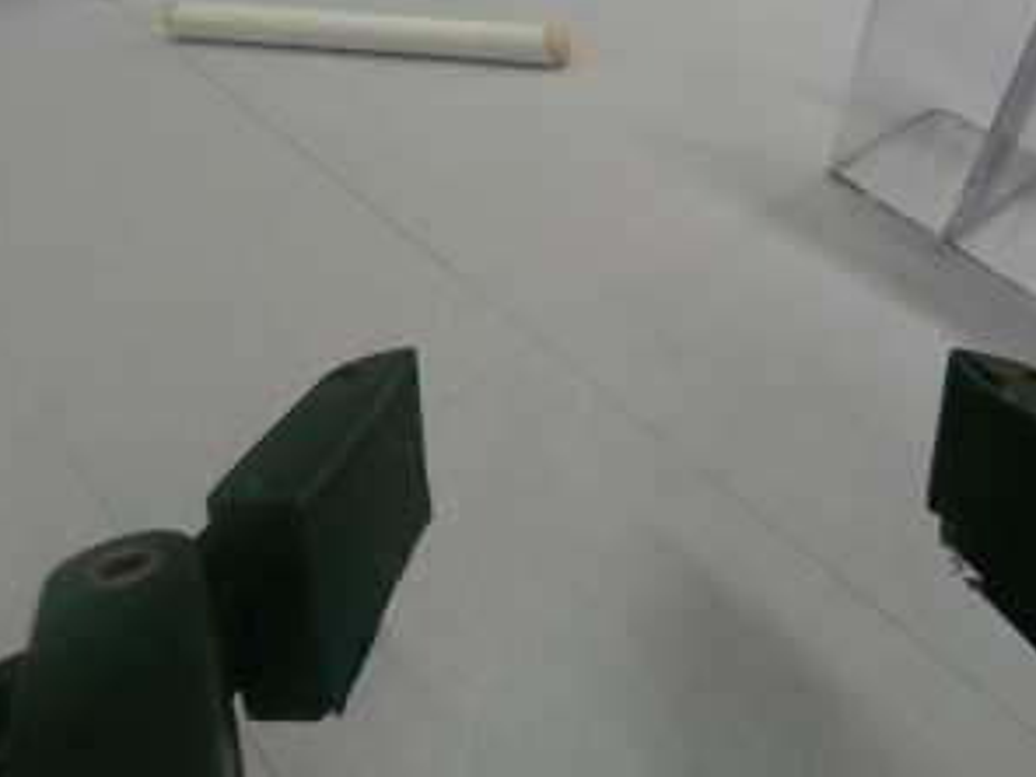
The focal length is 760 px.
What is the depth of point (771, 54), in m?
0.272
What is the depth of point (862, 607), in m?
0.142
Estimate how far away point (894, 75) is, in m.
0.194
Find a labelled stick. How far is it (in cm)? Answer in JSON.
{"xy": [218, 22], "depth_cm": 26.7}
